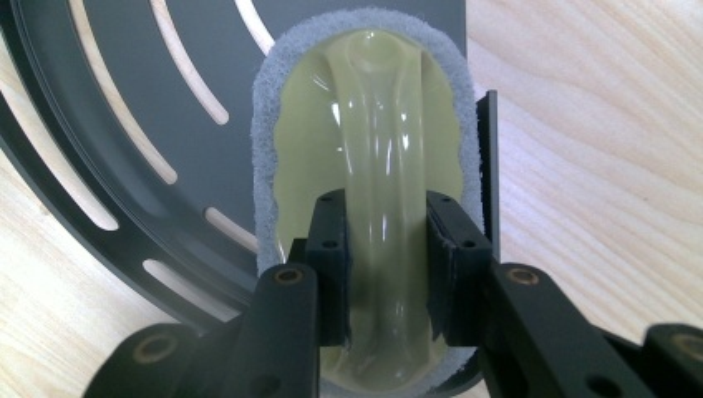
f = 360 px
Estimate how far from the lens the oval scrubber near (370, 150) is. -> 8.6 centimeters
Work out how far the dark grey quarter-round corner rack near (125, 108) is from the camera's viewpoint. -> 18.0 centimeters
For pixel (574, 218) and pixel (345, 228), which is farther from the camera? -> pixel (574, 218)
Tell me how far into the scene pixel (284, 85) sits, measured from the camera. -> 10.4 centimeters
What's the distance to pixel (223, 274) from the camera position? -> 18.5 centimeters
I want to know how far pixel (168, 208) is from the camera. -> 18.3 centimeters
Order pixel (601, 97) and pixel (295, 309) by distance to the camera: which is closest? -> pixel (295, 309)
